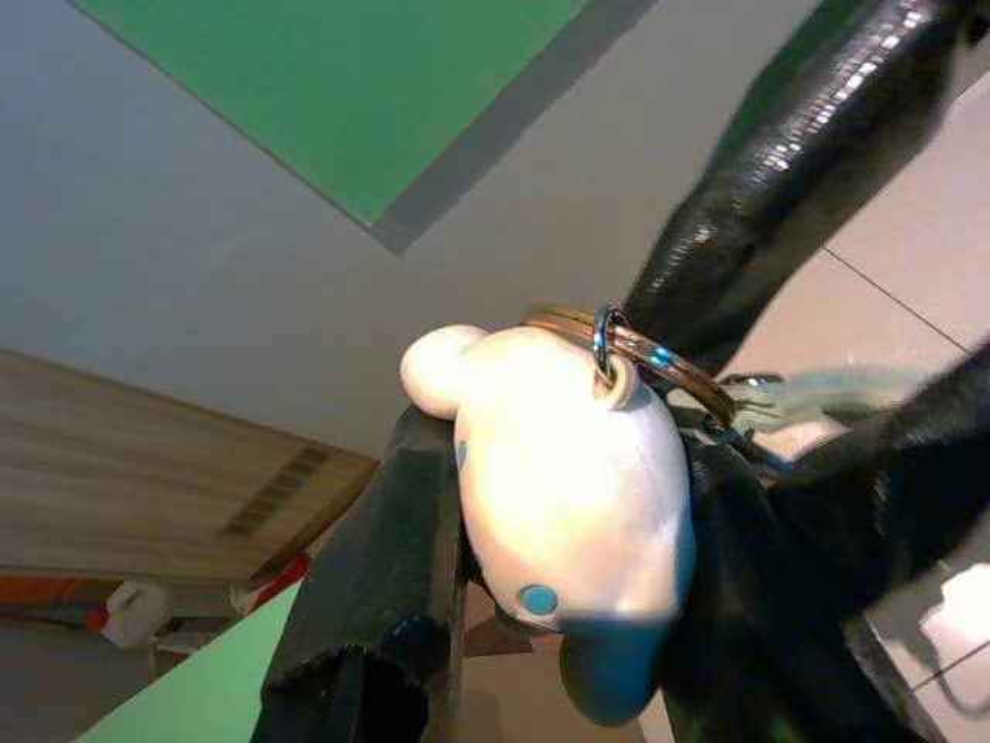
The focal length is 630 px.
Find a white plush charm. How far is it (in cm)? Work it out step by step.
Position in the image: (573, 465)
Edges: (508, 330), (631, 624)
Apparent span = √((631 − 508)² + (624 − 330)²) = 319 px
Real span ≈ 3.4 cm
Distance = focal length × real span ÷ apparent span = 630 × 3.4 ÷ 319 = 6.7 cm
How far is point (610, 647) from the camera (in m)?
0.063
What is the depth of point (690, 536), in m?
0.063
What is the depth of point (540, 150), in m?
0.653
